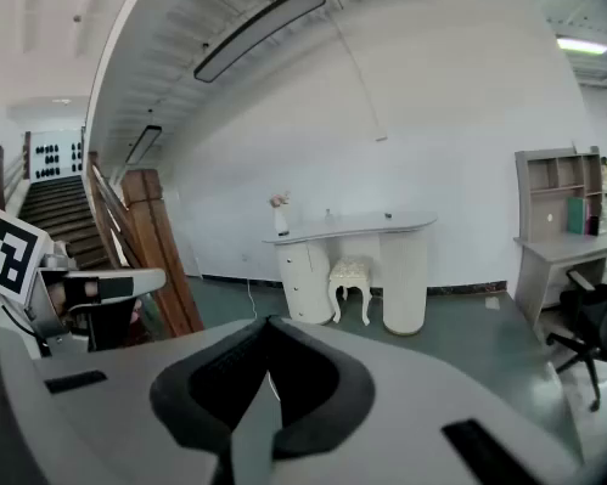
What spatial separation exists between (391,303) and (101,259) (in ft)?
8.124

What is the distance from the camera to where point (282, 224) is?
4.559ft

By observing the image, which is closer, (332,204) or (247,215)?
(332,204)

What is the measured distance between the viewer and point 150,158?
243.2 cm

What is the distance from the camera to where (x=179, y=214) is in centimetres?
273.1

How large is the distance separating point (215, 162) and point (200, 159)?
0.361 meters

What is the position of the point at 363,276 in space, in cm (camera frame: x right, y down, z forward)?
(39.0, 22.3, 119.8)

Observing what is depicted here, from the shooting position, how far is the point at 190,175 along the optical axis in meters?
2.291

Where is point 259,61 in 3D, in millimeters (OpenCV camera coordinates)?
(-370, -1845, 1330)

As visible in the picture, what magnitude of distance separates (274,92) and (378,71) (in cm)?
95.2

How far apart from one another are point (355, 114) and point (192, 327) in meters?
1.779

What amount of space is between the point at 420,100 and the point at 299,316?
1811 mm

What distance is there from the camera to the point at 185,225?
2731 millimetres

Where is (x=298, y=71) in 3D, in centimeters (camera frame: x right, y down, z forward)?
(1.8, -151.7, 125.2)

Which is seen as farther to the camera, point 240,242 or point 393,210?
point 240,242

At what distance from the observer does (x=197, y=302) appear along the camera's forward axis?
2097 millimetres

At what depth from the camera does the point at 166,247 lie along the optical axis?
690 mm

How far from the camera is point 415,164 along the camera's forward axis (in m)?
1.191

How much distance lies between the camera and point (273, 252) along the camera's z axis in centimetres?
201.7

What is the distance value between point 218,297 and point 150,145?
7.578 feet

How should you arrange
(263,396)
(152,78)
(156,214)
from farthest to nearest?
(152,78), (263,396), (156,214)

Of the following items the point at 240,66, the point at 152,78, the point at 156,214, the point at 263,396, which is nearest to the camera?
the point at 156,214

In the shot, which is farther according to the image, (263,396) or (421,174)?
(421,174)
